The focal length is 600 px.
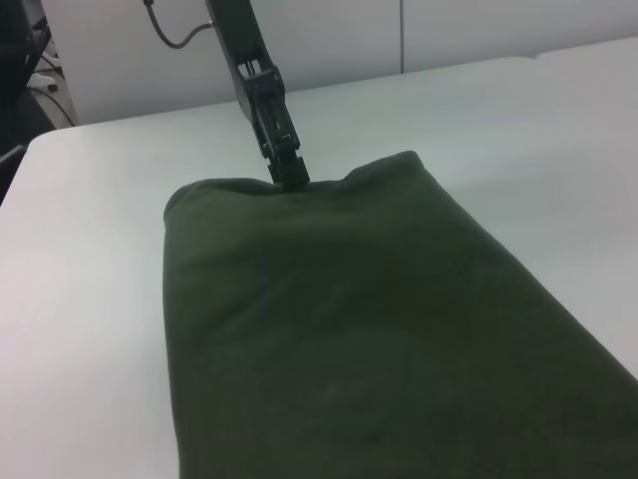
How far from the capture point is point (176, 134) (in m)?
0.631

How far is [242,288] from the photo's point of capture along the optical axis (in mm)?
366

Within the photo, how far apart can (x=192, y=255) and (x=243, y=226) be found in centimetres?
4.4

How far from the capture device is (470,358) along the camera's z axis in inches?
12.21

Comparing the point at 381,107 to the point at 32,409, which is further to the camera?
the point at 381,107

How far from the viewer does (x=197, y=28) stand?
2.284 feet

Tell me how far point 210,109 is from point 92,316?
373 mm

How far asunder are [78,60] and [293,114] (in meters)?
0.255

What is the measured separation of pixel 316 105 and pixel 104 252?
321 millimetres

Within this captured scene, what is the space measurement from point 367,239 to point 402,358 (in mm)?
112

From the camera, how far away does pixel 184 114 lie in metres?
0.686

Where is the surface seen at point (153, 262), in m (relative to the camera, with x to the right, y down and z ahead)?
(-0.120, 0.015, 0.423)

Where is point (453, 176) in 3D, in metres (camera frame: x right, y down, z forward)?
(0.105, -0.053, 0.495)

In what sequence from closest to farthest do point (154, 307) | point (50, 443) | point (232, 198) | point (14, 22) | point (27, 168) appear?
point (50, 443)
point (154, 307)
point (232, 198)
point (27, 168)
point (14, 22)

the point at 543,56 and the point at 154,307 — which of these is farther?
the point at 543,56

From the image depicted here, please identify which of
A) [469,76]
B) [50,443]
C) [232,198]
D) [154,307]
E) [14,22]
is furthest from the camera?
[14,22]

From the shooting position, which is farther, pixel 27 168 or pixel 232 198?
pixel 27 168

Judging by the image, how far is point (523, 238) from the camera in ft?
1.329

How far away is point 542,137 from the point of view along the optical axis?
1.784ft

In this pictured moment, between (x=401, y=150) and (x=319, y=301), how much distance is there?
0.777 ft

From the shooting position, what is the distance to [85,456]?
0.933ft

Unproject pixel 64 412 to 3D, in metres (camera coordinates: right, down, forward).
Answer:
(-0.132, 0.087, 0.309)

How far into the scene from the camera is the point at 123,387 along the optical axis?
32.1 centimetres
